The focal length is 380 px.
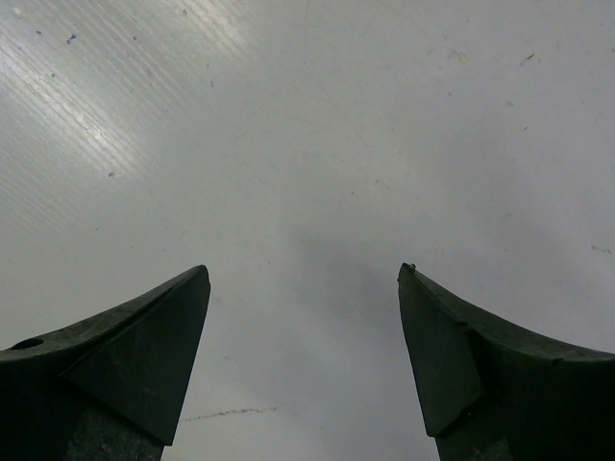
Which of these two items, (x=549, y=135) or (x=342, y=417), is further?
(x=342, y=417)

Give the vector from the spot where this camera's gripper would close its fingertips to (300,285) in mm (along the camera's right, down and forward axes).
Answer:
(-5, 20, 103)

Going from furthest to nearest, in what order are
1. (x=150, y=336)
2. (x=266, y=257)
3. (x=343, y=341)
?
(x=343, y=341), (x=266, y=257), (x=150, y=336)

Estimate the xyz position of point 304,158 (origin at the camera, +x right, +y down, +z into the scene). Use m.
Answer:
(-0.007, -0.043, 0.234)

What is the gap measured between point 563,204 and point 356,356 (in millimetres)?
181

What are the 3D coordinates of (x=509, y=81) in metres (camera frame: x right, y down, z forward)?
(0.124, -0.094, 0.239)

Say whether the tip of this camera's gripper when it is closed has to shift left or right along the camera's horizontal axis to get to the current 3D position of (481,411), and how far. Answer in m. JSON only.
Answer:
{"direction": "right", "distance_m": 0.039}

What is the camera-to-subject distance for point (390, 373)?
0.905 ft

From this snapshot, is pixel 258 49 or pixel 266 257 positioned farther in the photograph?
pixel 266 257

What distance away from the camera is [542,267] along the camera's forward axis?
0.272 metres

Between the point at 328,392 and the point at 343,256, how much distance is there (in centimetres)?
10.3

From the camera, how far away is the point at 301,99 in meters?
0.226

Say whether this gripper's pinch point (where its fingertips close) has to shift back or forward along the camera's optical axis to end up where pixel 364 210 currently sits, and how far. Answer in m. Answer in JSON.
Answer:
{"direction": "forward", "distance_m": 0.097}

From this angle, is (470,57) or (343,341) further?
(343,341)

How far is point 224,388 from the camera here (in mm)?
262

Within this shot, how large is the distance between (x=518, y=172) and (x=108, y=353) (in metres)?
0.260

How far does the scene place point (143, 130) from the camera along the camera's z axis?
0.718 ft

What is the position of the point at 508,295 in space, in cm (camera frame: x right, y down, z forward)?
(14.1, 4.9, 27.4)

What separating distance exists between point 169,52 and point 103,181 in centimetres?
8.4

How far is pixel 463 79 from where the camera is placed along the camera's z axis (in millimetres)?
235

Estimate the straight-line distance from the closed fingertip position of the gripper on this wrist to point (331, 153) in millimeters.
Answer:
109

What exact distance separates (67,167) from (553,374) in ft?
0.818

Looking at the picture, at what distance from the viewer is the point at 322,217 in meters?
0.244

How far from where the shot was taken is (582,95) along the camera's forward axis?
0.247 m

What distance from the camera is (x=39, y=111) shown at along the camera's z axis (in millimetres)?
210

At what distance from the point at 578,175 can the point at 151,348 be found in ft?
0.938

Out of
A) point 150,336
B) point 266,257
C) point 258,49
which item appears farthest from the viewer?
point 266,257
